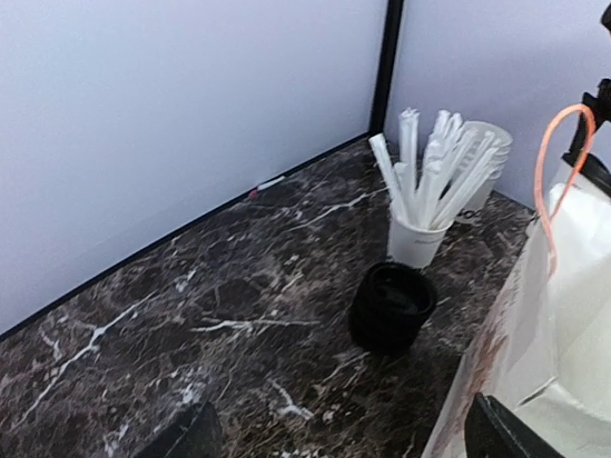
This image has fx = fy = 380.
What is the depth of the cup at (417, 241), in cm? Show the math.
Physical size ≈ 7.1 cm
Edges: (389, 236), (439, 246)
Apparent size = √((439 - 389)² + (246 - 236)²) = 51 px
Depth = focal length · physical size / apparent size = 380 · 7.1 / 51 = 52.9 cm
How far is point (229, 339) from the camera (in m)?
0.454
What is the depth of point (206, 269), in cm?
54.2
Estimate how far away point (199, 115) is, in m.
0.563
